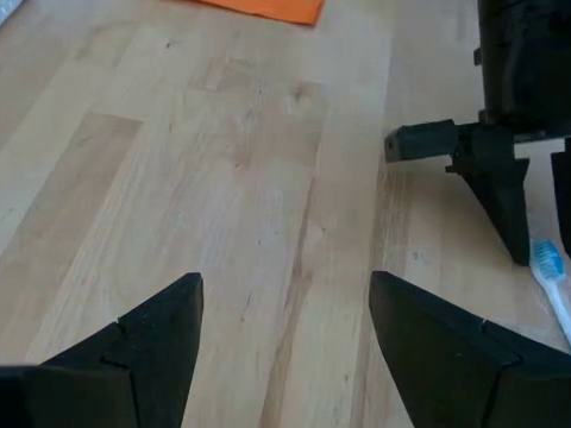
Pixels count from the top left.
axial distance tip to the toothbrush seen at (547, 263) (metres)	0.122
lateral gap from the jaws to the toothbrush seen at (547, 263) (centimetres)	right by 18.0
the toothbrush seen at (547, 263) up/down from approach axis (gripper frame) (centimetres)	down by 5.4
